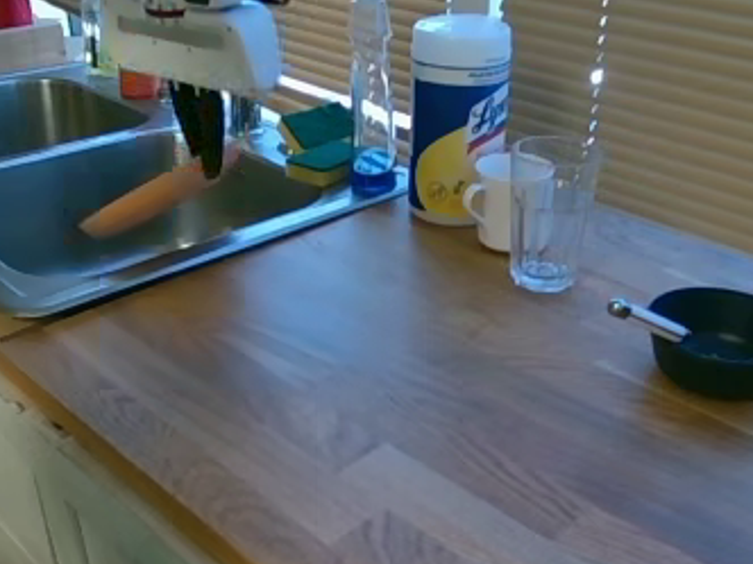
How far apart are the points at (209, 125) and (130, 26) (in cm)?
11.5
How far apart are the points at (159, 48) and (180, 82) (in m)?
0.035
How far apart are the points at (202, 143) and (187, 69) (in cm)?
7.7
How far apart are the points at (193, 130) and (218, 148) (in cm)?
2.9
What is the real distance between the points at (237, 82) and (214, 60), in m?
0.029
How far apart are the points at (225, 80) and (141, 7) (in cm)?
10.8
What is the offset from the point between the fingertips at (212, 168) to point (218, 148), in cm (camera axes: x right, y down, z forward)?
1.0, -1.7, -1.8
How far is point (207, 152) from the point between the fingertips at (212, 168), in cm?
2.8
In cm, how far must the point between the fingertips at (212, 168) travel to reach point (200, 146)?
3.1
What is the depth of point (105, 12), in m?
0.849
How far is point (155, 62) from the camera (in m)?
0.843
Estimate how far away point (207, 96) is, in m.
0.836
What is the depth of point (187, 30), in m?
0.799
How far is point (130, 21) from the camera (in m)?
0.838
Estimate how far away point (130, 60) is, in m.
0.863
